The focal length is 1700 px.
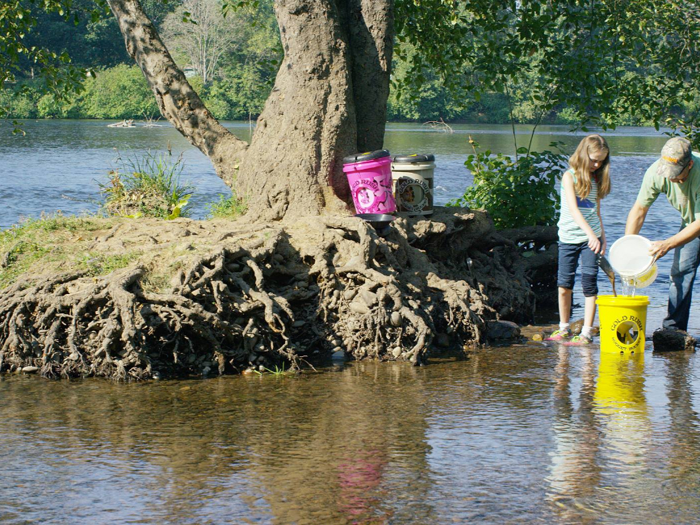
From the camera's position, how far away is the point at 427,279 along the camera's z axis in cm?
1634

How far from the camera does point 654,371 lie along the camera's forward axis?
44.4 ft

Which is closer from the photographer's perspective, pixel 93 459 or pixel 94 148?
pixel 93 459

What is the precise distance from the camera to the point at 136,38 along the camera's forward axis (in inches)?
804

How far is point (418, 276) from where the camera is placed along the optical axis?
16.3 metres

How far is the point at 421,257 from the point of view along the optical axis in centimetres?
1682

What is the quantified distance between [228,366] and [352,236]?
2.45m

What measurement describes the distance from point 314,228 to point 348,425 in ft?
17.1

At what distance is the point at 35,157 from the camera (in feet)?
207

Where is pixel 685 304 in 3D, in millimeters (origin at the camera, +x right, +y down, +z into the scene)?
(3045, 378, 15462)

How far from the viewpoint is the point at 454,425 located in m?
11.0

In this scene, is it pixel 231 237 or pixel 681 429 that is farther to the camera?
pixel 231 237

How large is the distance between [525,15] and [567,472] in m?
15.0

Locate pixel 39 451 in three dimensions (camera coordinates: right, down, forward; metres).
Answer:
(-1.83, 1.11, 10.09)

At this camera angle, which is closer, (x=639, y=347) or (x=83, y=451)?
(x=83, y=451)

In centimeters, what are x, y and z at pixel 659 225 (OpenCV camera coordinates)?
(629, -75, 3463)

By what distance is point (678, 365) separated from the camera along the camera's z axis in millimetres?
13926

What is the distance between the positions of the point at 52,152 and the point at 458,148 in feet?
65.3

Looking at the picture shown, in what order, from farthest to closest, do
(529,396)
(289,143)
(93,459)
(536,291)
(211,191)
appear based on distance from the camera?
(211,191), (536,291), (289,143), (529,396), (93,459)

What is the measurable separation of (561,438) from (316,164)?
300 inches

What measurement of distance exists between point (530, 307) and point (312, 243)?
3.99 m

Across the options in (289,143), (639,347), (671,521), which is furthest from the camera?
(289,143)

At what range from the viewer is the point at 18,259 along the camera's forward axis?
15829 millimetres
